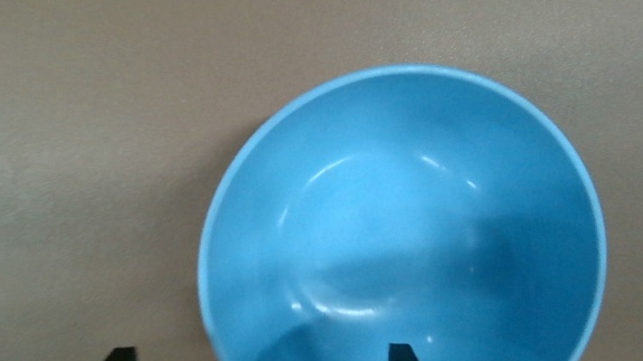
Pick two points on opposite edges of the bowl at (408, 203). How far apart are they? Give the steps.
True span ≈ 13.3 cm
Edge pixels: (199, 294), (602, 217)
Span in pixels = sqrt((602 - 199)^2 + (294 - 217)^2) = 410 px
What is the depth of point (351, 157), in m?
0.18
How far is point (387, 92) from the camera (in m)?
0.15
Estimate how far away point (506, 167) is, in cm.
15.9
